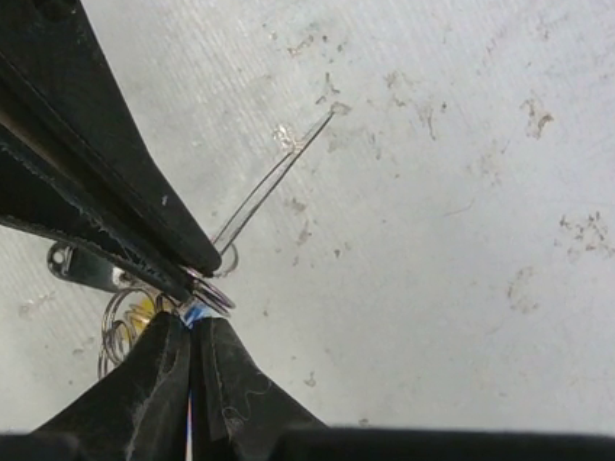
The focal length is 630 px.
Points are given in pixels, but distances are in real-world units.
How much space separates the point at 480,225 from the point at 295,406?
11.18 inches

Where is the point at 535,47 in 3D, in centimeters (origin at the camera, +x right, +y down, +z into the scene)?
(11.9, -9.7, 36.0)

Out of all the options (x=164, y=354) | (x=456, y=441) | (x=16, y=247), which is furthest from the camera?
(x=16, y=247)

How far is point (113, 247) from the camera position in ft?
0.403

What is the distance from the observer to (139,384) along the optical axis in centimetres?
9.3

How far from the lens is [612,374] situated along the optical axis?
0.374 meters

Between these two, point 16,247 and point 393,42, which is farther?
point 393,42

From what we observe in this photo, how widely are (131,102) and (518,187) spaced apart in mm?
212

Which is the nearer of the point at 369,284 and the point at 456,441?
the point at 456,441

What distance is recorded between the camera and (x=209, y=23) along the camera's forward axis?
332mm

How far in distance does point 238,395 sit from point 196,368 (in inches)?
0.87

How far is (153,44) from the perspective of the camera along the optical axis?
32.7 centimetres

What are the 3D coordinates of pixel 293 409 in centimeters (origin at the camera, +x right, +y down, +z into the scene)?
(-0.2, 2.6, 9.1)

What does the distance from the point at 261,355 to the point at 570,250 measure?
0.177 metres

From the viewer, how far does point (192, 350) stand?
117mm

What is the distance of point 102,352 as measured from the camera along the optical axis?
329 millimetres

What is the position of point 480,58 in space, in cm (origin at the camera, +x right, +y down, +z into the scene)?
(8.9, -9.1, 35.6)

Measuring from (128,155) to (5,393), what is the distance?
26.5 cm

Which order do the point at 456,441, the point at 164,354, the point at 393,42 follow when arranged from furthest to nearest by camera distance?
1. the point at 393,42
2. the point at 164,354
3. the point at 456,441

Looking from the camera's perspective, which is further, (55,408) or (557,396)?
(557,396)

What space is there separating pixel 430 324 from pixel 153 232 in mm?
251

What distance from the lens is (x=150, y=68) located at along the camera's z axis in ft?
1.074

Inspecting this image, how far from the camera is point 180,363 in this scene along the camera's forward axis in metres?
0.107
